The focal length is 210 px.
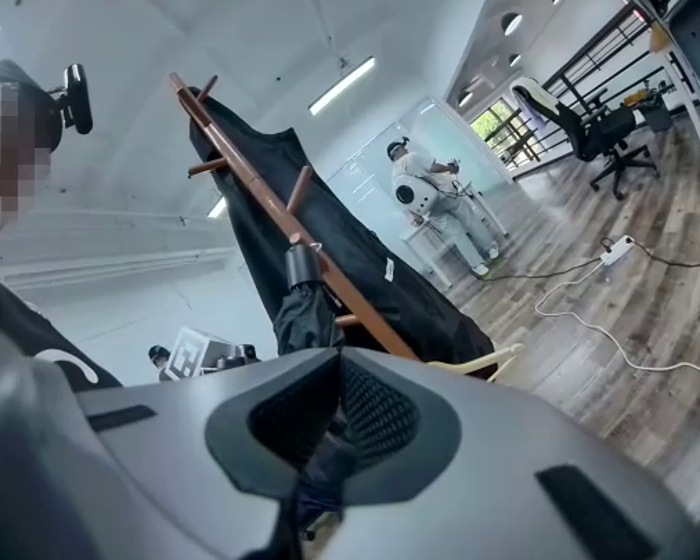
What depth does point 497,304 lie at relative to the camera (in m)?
1.478

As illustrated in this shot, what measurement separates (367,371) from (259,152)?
18.63 inches

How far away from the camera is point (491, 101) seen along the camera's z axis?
111.09 inches

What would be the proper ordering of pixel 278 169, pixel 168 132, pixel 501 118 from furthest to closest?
pixel 501 118 > pixel 168 132 > pixel 278 169

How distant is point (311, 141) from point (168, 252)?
11.175 ft

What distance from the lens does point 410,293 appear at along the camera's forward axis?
37.4 cm

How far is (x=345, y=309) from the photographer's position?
1.233 feet

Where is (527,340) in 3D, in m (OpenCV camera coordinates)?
(1.039, 0.389, 1.018)

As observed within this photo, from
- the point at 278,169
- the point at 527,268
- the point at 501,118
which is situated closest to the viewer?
the point at 278,169

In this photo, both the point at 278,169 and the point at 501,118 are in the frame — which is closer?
the point at 278,169

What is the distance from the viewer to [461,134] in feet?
10.398

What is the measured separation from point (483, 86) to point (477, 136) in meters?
1.194

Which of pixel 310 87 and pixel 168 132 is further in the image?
pixel 310 87

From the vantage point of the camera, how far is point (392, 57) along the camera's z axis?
2484 mm

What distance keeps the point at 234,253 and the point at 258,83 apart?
335.2cm

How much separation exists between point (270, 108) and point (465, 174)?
371.2 cm

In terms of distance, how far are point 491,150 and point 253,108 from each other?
4325 mm

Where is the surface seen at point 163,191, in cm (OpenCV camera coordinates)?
(-307.5, -135.4, 254.4)

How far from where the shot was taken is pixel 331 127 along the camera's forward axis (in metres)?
3.559

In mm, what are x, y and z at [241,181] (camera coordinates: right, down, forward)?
(-211, -185, 347)

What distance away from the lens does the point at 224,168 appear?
345mm

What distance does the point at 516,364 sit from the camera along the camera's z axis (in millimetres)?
971
